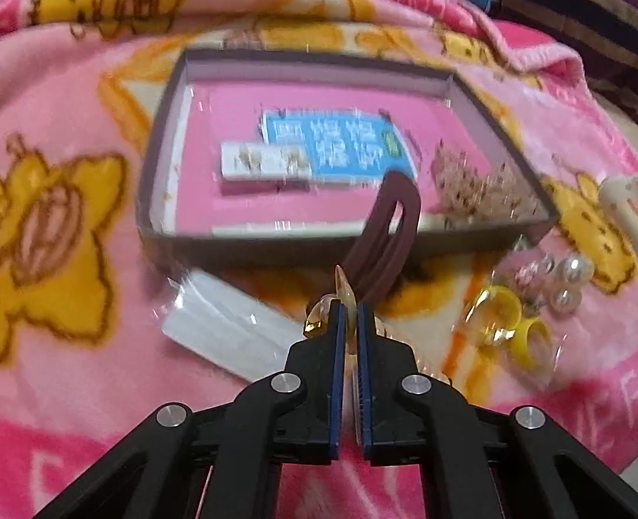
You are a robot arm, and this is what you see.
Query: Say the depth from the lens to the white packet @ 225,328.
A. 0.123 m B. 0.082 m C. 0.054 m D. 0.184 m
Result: D
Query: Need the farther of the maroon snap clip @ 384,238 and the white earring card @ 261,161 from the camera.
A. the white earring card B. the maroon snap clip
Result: A
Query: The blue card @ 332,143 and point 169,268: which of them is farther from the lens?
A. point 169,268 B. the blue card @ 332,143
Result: B
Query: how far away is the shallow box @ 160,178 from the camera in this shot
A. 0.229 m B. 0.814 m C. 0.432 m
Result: A
